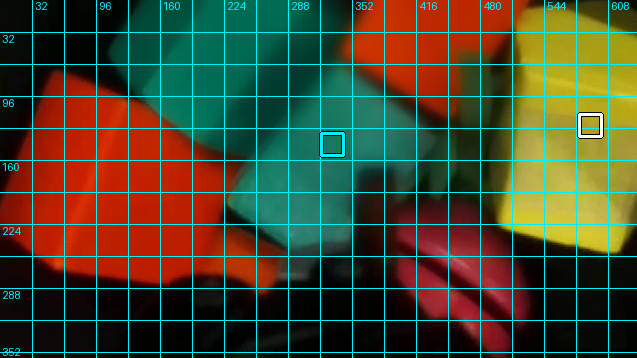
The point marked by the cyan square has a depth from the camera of 16.5 centimeters.
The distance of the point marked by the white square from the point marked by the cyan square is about 5.2 centimeters.
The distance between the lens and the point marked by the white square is 14.5 centimeters.
